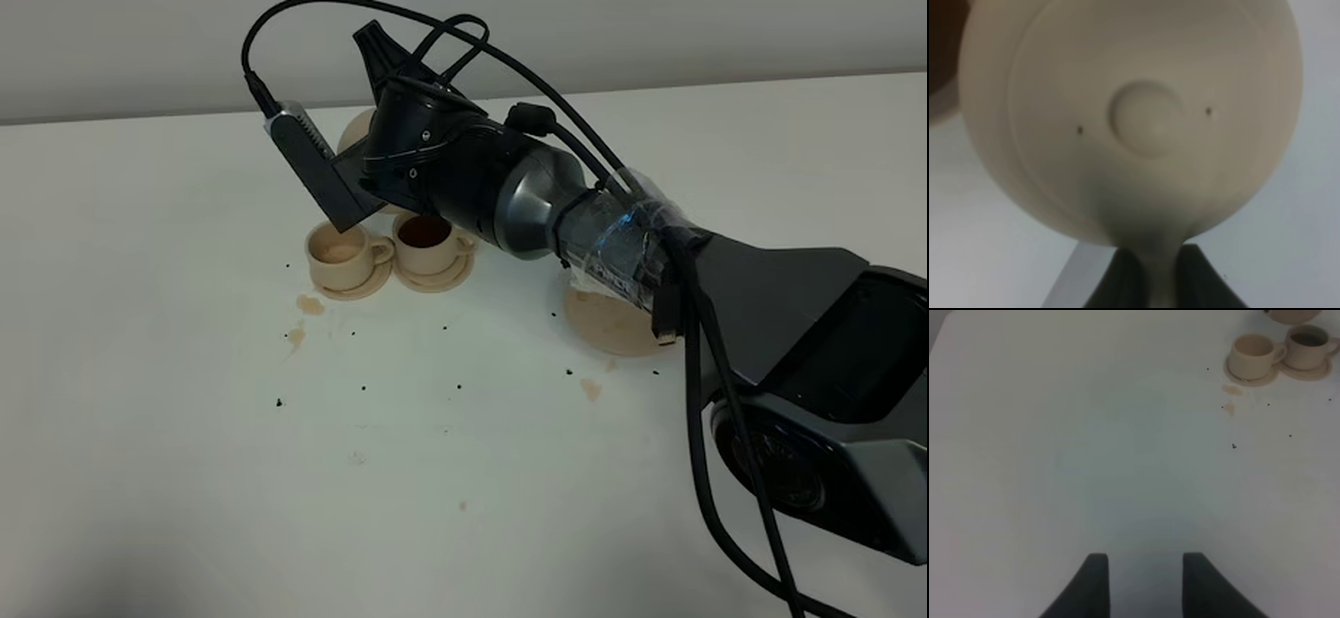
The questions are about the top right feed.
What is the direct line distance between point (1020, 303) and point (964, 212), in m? ~0.143 metres
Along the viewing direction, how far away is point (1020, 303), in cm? ~37.1 centimetres
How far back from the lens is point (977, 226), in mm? ~277 millimetres
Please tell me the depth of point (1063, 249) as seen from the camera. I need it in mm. ~377 millimetres
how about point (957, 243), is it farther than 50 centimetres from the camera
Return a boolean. false
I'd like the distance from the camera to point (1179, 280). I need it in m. ~0.103 metres
